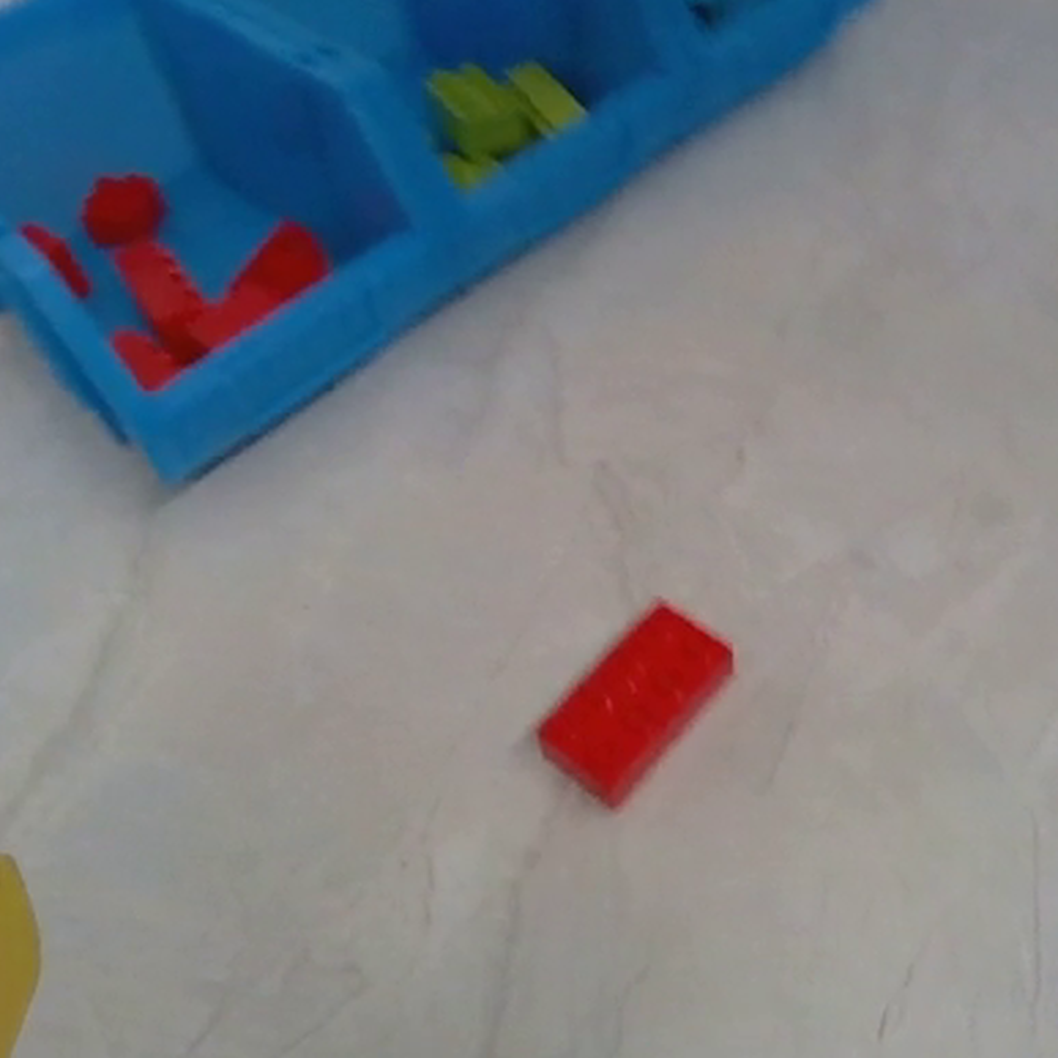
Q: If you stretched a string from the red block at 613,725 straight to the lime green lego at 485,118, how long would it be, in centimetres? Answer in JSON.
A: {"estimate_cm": 33.5}
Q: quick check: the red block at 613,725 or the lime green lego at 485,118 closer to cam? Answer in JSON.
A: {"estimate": "red block"}
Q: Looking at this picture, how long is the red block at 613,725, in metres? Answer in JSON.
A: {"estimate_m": 0.064}
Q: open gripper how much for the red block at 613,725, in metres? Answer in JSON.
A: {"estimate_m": 0.034}
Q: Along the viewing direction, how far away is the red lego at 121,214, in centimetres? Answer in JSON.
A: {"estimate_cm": 54.4}
